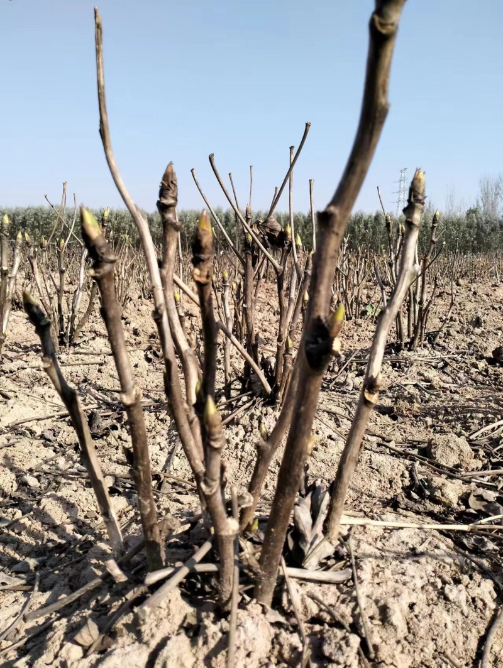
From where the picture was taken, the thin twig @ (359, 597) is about 454 millimeters away.
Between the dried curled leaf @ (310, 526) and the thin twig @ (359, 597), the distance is 58 millimeters.
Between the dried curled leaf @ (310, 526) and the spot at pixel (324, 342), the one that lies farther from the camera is the dried curled leaf @ (310, 526).
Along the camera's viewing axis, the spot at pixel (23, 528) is 619 millimeters out.
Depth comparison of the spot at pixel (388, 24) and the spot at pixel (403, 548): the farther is the spot at pixel (403, 548).
